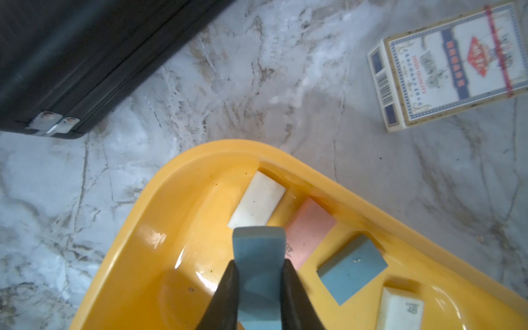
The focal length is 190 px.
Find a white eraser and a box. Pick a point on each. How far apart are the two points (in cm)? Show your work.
White eraser: at (256, 204), depth ≈ 13.2 cm
Box: at (148, 205), depth ≈ 8.3 cm
Offset across the image ≈ 4.9 cm
Depth offset = 13.2 - 8.3 = 4.9 cm
Straight-line distance = √(offset across the image² + depth offset²) = √(4.9² + 4.9²) = 6.9 cm
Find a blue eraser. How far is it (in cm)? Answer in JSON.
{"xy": [258, 245], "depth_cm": 8.2}
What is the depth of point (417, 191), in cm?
14.0
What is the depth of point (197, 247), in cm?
14.5
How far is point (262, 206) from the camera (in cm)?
13.2
